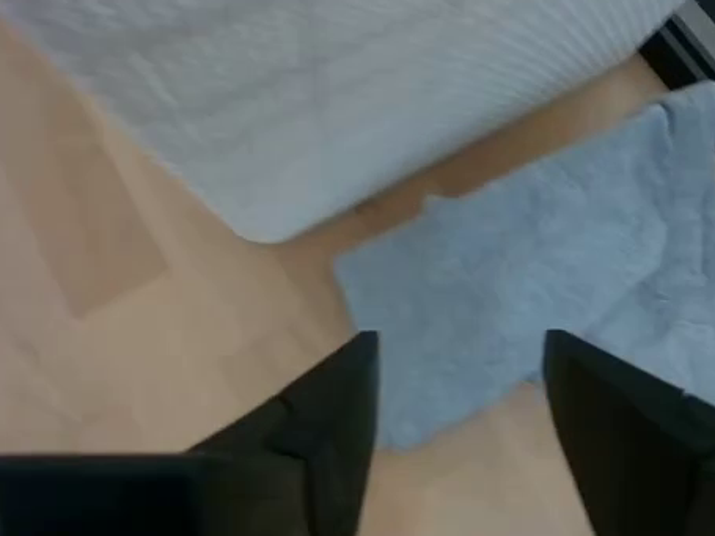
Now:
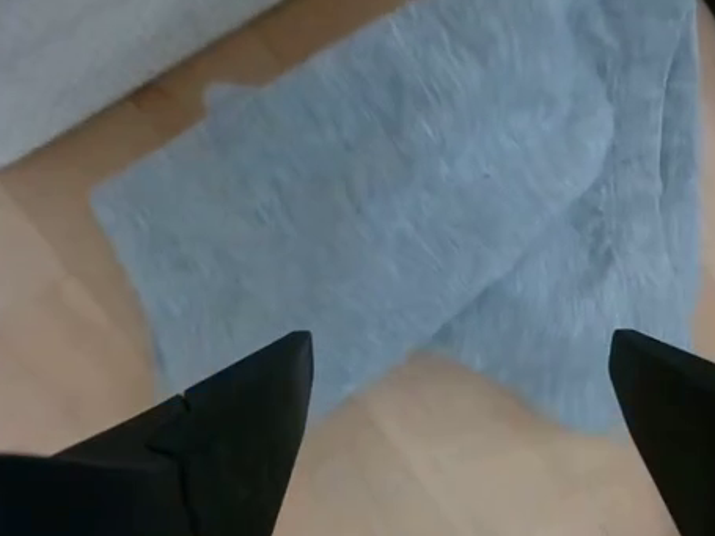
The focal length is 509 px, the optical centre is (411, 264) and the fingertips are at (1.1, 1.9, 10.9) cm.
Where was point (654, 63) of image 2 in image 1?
[691, 197]
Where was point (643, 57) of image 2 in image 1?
[682, 192]
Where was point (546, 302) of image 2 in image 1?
[625, 351]
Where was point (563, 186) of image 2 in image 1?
[634, 269]
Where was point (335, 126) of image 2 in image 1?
[498, 223]
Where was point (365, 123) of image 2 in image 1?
[516, 222]
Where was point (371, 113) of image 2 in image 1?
[520, 217]
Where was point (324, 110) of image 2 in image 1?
[492, 213]
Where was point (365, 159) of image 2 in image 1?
[512, 244]
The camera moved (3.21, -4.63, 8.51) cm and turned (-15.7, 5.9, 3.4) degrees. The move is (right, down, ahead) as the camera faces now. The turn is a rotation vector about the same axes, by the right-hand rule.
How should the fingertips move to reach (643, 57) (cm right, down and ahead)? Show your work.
In image 1: (682, 192)
Lens distortion: small, but there's too little parallax to triangulate reliably
Estimated depth ≈ 19.1 cm
Right of the camera ≈ 8.8 cm
Down from the camera ≈ -7.9 cm
From the fingertips = (right, down, depth) − fingertips = (8.8, -7.9, 19.1) − (1.1, 1.9, 10.9) = (7.7, -9.8, 8.2) cm
If I closed now, would that point be between the fingertips? no
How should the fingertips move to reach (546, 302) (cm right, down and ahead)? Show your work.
In image 1: (625, 351)
Lens distortion: small
Corrected for the turn = (625, 351) rotated by (15.7, -5.9, -3.4) degrees = (565, 199)
Disparity in y = 199 − 302 = -103 px
Pixels from centre = 199 − 264 = -65 px
Depth = (focal length × move down − pixels from centre × move ahead) / disparity = (509 × (-4.63) − (-65) × 8.51) / (-103) = (-2356.67 − (-553.15)) / (-103) = -1803.52 / (-103) = 17.5 cm
Right of the camera = (x − centre x) × depth / focal length = (546 − 411) × 17.5 / 509 = 4.6 cm
Down from the camera = (y − centre y) × depth / focal length = (302 − 264) × 17.5 / 509 = 1.3 cm
From the fingertips = (right, down, depth) − fingertips = (4.6, 1.3, 17.5) − (1.1, 1.9, 10.9) = (3.5, -0.6, 6.6) cm
If I closed now, would that point be between the fingertips? no
